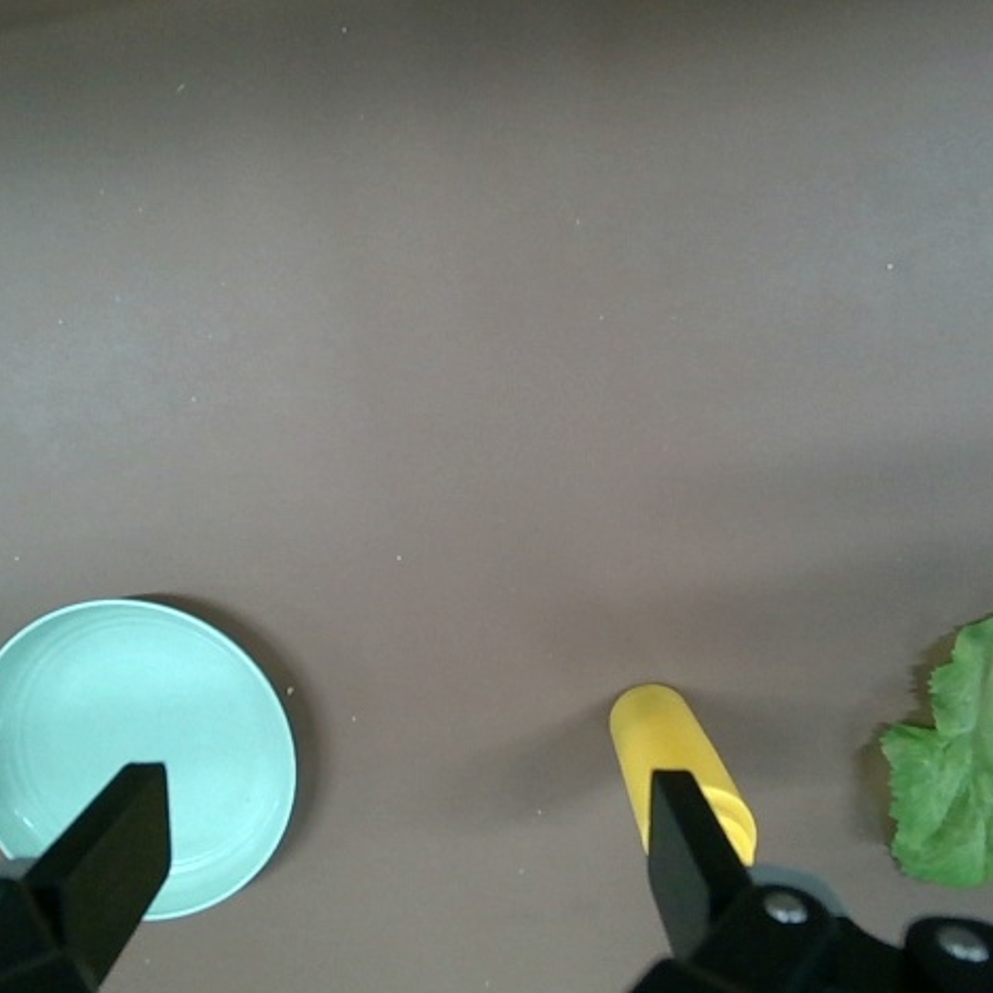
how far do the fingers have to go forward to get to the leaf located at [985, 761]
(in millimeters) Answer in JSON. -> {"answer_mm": 285}
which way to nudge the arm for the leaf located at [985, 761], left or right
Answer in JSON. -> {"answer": "right"}
